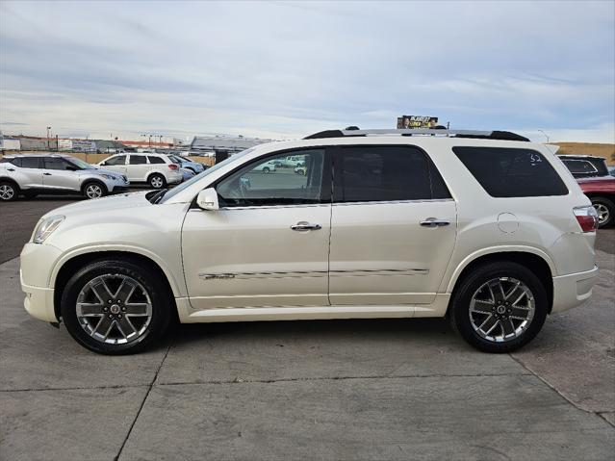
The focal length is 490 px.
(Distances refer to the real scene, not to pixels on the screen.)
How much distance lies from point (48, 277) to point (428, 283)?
9.74 ft

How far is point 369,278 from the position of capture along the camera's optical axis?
3.92 m

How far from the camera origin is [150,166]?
2193cm

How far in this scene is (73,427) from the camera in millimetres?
2928

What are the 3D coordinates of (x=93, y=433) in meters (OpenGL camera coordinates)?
(-1.24, -1.18, -2.87)

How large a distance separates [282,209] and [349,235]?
0.56 metres

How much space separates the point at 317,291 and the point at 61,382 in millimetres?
1957

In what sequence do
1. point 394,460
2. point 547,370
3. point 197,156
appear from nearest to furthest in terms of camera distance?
point 394,460 → point 547,370 → point 197,156

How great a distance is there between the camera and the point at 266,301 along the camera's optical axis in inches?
155

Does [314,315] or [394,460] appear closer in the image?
[394,460]

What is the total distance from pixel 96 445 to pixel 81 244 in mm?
1562

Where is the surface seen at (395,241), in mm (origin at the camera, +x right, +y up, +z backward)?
(686, -83, -3874)

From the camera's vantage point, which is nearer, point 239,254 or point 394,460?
point 394,460

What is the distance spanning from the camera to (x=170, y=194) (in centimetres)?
411

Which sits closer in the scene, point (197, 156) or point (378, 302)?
point (378, 302)

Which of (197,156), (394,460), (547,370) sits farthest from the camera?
(197,156)

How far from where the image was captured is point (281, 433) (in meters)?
2.90

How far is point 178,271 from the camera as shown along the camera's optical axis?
3.83 m

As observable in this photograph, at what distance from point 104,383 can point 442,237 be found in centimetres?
273

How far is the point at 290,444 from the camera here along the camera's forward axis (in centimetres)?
279

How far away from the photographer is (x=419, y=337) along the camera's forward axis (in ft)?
14.6

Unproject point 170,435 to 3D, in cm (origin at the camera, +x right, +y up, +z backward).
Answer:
(-79, -118, -286)

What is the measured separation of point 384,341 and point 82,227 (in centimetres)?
265
